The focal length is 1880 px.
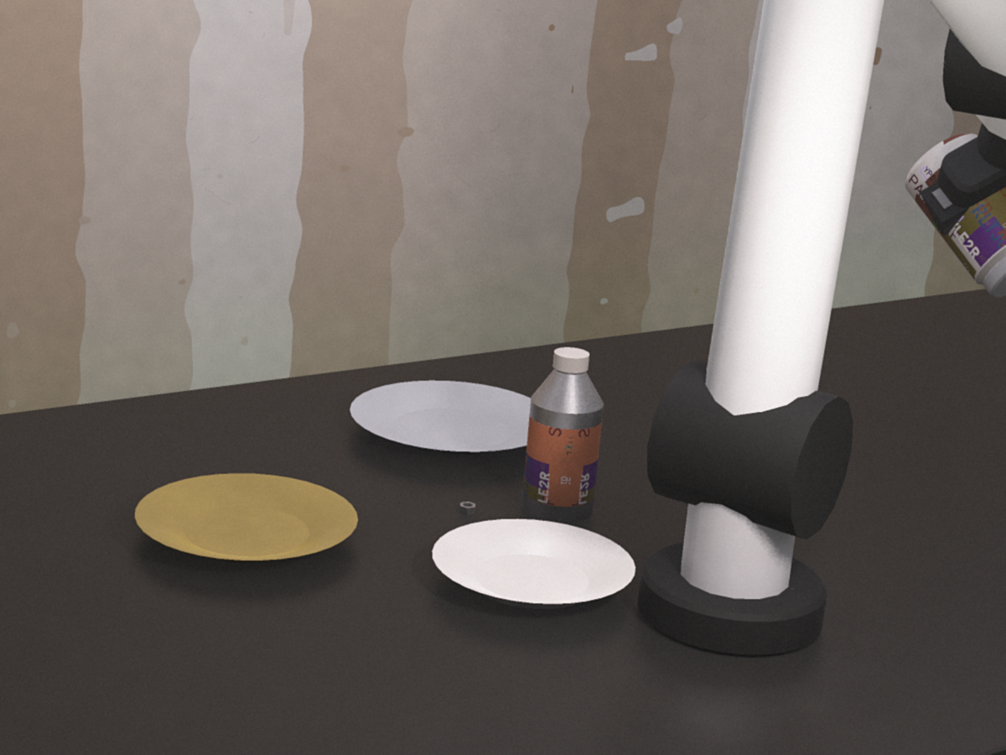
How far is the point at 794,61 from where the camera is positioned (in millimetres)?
1309

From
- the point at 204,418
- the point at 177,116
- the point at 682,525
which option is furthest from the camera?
the point at 177,116

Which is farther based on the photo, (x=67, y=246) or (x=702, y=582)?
(x=67, y=246)

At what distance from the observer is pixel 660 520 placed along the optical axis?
5.364 ft

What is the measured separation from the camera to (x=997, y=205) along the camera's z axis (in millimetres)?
1735

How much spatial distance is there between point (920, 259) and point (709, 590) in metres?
1.282

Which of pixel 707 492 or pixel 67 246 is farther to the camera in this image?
pixel 67 246

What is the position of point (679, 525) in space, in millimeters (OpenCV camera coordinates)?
(152, 128, 1628)

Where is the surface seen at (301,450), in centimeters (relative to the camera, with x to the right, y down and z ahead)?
(-18.5, 6.7, 172.6)

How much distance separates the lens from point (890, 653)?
1.422 meters

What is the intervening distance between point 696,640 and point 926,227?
4.310 feet

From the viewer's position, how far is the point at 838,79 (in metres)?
1.309

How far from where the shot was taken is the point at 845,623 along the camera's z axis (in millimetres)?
1465

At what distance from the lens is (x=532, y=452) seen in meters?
1.608

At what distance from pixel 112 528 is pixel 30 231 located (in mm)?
448

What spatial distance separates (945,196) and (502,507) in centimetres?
48.3

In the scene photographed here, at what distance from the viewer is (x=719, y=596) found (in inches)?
55.59
